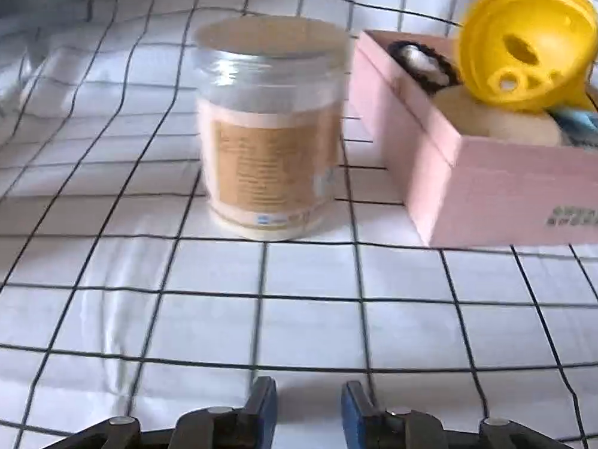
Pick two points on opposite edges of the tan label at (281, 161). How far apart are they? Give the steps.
Real size ≈ 5.8 cm
Opposite edges: (216, 169), (335, 156)
Size in the image = sqrt((335 - 216)^2 + (169 - 156)^2) = 120 px
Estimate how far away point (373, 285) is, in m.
0.216
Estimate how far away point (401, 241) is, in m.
0.239
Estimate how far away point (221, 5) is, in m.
0.335
